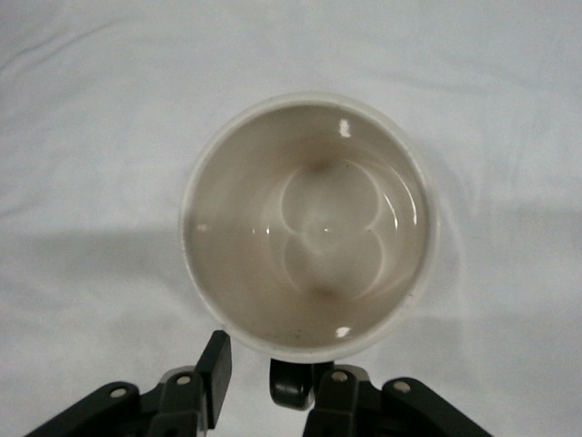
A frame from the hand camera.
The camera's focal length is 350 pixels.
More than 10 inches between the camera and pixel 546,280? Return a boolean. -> false
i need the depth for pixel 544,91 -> about 0.193 metres
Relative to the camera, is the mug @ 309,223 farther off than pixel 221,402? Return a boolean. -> true
